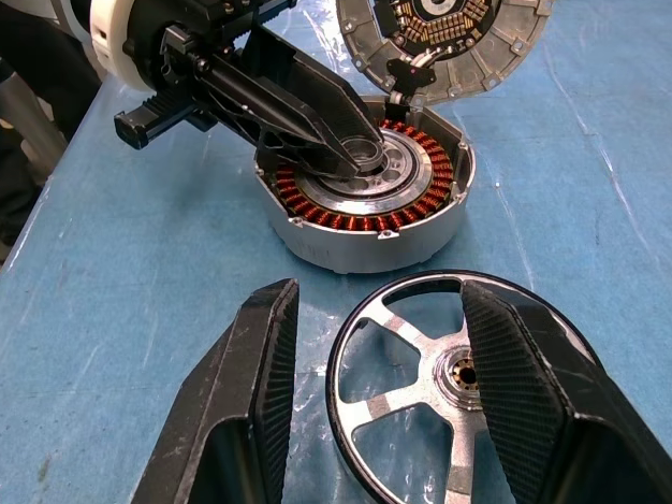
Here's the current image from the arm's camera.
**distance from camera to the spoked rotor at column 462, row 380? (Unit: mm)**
Around 124 millimeters.

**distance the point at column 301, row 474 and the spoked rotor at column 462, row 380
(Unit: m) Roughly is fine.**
approx 0.06 meters

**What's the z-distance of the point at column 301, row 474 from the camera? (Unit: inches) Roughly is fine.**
About 5 inches from the camera.

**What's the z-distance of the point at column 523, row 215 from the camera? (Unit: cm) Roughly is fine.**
20 centimeters from the camera.

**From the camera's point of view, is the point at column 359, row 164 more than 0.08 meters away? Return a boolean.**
True

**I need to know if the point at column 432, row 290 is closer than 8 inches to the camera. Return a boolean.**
True

